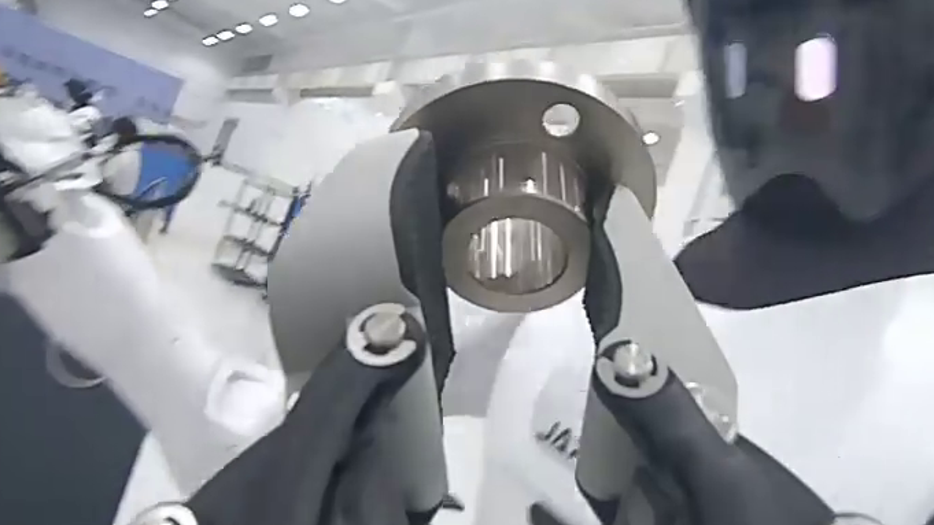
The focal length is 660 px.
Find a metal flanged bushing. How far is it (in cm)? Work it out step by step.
Location: (534, 147)
Endpoints: (496, 62), (573, 292)
Size in the image = sqrt((573 - 496)^2 + (292 - 62)^2) = 243 px
Physical size: about 5.0 cm
Distance = focal length * physical size / size in the image = 660 * 5.0 / 243 = 13.6 cm
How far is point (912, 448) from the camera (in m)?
0.277
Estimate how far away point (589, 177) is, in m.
0.133
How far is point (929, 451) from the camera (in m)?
0.275
